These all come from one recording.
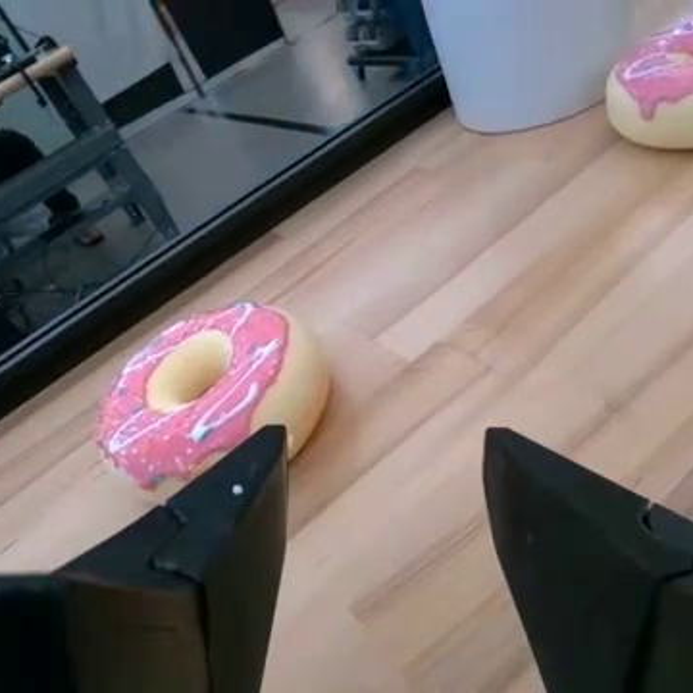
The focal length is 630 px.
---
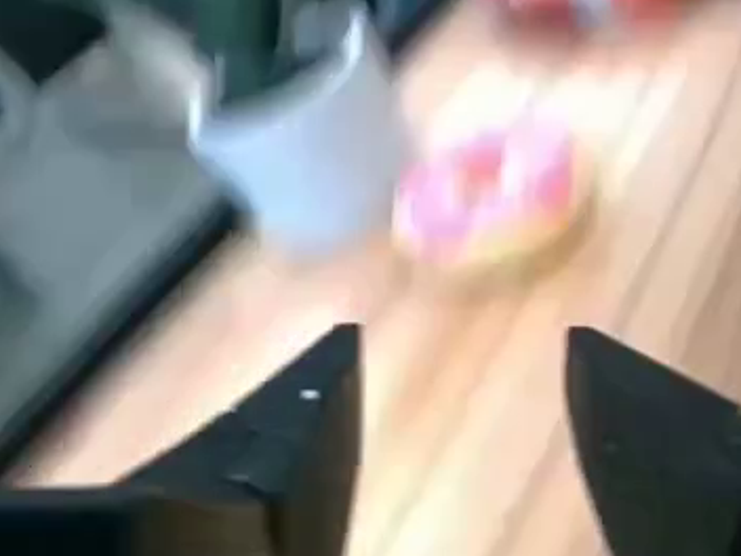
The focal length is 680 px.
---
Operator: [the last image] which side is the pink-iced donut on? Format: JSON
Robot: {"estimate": "right"}
